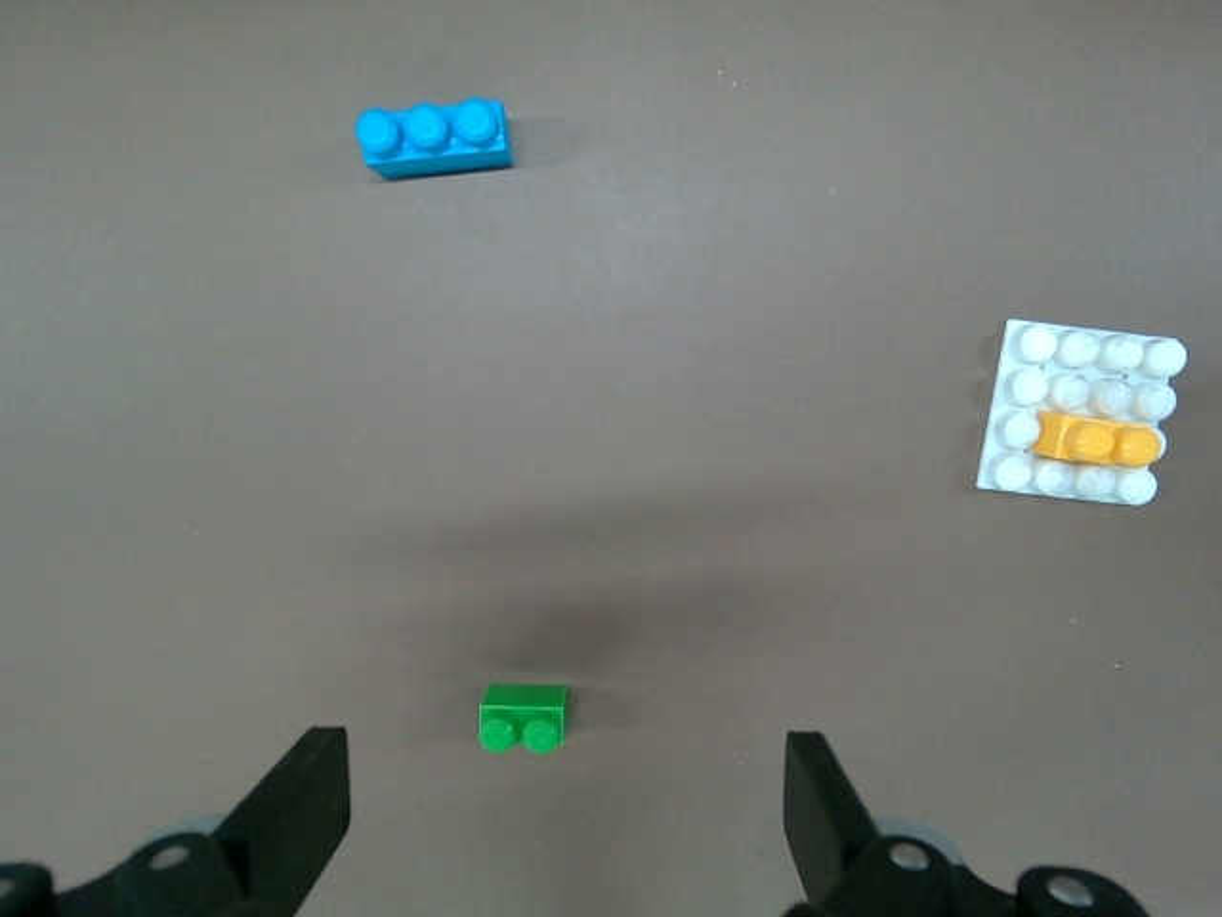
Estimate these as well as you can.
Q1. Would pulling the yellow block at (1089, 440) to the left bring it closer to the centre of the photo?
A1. yes

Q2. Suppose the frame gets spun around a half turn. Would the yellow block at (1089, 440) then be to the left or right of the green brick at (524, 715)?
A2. left

